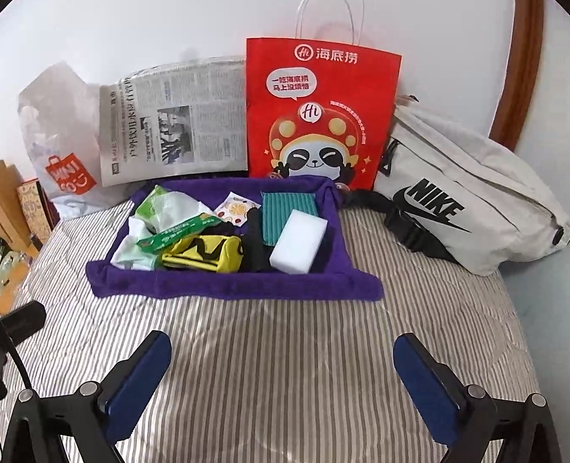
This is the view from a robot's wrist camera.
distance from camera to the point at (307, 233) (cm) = 33.6
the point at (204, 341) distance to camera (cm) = 27.1
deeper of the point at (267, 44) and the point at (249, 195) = point at (249, 195)
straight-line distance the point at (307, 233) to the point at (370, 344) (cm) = 16.0
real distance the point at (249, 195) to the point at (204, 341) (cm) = 26.3
